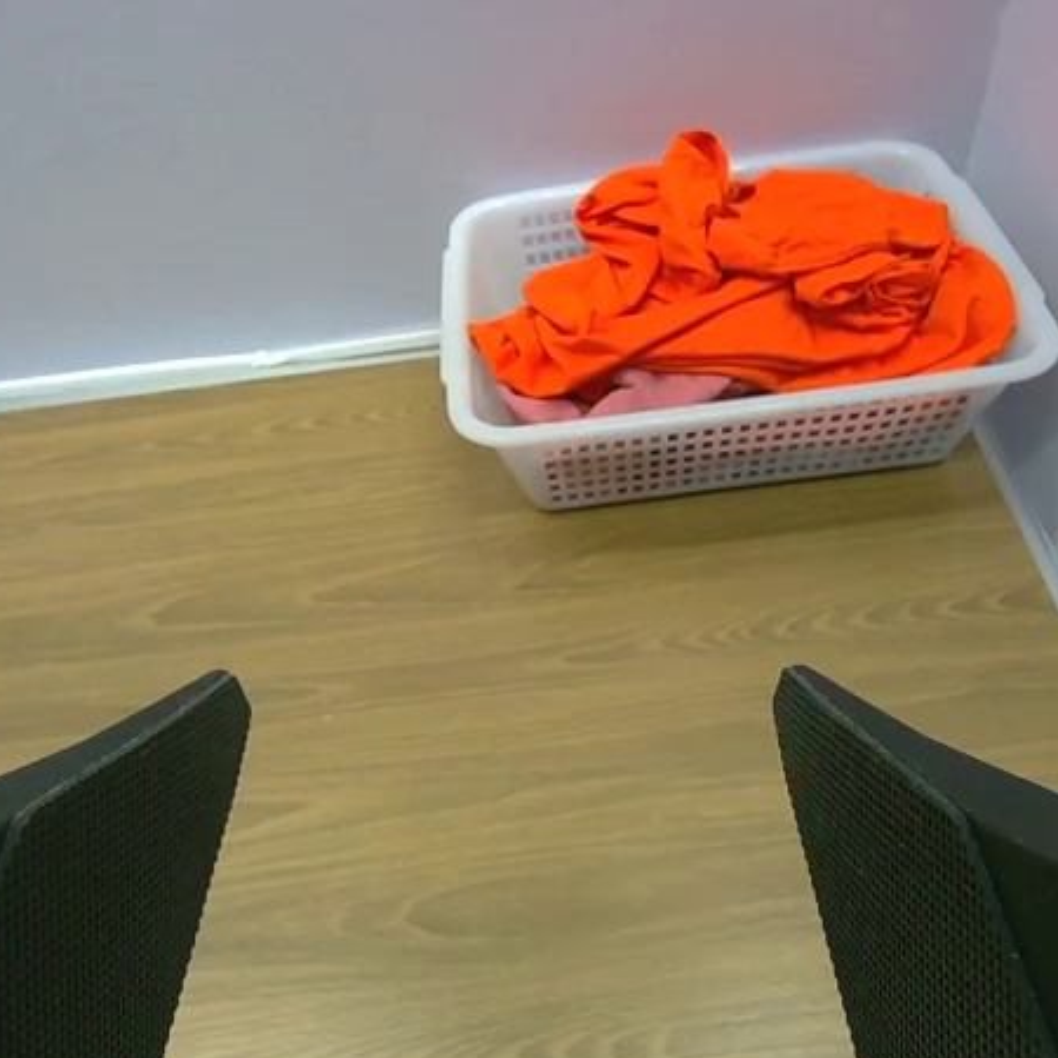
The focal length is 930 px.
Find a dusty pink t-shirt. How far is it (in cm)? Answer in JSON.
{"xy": [640, 393], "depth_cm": 54.5}
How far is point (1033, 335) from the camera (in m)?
0.533
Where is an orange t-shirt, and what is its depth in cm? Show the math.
Location: (769, 259)
Edge pixels: (522, 290), (956, 233)
Span in the image = √((956 - 522)² + (290 - 233)²) = 438 px
True span ≈ 27.9 cm
Depth = focal length · true span / span in the image = 930 · 27.9 / 438 = 59.2 cm
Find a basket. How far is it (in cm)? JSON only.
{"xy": [746, 452], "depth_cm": 56.9}
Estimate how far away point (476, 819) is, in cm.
48.8
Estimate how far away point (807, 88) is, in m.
0.639
